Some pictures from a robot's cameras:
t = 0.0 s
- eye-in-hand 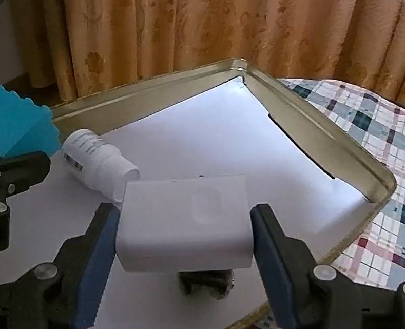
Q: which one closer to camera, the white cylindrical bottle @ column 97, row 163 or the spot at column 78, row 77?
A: The white cylindrical bottle @ column 97, row 163, it seems.
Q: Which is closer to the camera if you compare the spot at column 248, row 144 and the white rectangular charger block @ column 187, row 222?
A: The white rectangular charger block @ column 187, row 222 is nearer the lens.
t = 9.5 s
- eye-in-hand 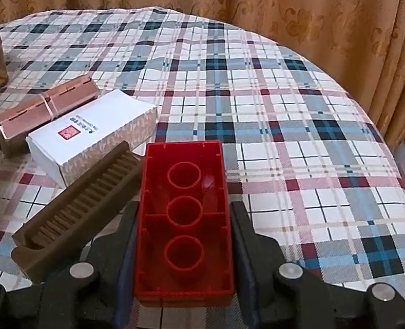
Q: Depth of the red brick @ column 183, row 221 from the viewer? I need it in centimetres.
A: Estimated at 11.2cm.
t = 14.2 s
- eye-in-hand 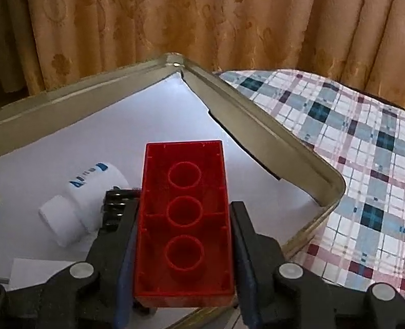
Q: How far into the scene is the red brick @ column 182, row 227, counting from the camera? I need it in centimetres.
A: That's 10.3cm.
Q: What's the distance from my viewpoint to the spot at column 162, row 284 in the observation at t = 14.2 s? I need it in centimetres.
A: Somewhere near 9.5cm.
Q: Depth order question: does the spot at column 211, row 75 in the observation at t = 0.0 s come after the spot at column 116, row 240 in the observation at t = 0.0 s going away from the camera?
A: Yes
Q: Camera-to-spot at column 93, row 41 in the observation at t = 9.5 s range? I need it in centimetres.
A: About 34.2cm.
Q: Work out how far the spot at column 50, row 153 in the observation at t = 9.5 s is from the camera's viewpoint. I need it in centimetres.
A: Its depth is about 16.0cm.
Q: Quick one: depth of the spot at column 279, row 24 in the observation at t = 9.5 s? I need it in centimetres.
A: I'd estimate 64.7cm.
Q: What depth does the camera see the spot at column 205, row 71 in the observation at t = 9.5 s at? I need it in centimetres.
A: Around 28.8cm.
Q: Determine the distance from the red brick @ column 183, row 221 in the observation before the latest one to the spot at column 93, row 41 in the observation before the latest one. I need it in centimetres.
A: 31.0cm or so.
